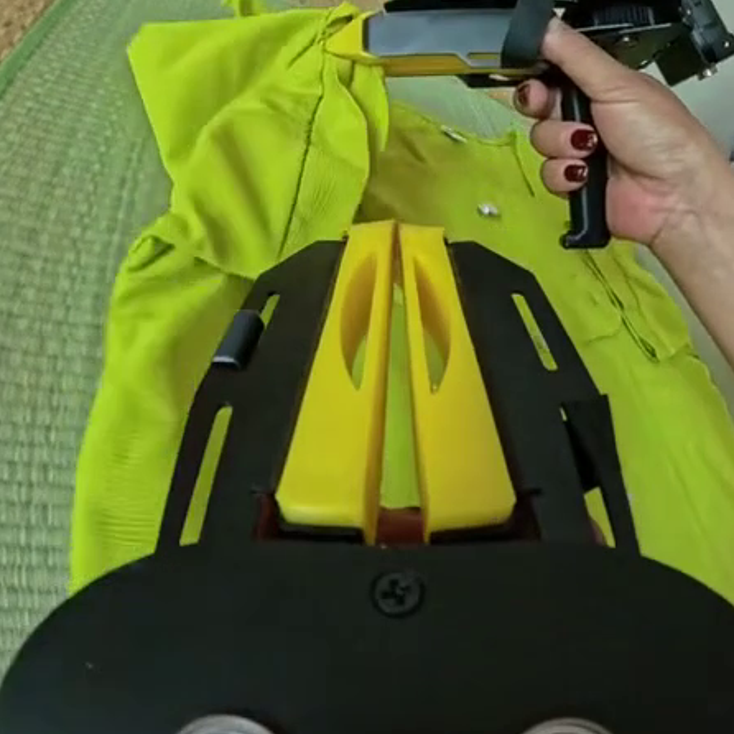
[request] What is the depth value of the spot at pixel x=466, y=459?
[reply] ~7.3cm
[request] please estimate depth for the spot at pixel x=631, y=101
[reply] ~15.4cm
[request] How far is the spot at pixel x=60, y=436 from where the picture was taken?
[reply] ~16.9cm
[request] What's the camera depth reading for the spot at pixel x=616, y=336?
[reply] ~44.7cm
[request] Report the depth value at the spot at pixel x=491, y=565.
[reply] ~5.7cm
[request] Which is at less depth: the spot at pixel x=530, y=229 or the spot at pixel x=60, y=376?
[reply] the spot at pixel x=60, y=376
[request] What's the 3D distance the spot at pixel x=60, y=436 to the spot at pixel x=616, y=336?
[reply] ~48.2cm
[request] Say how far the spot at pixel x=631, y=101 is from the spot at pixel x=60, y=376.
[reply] ~27.6cm
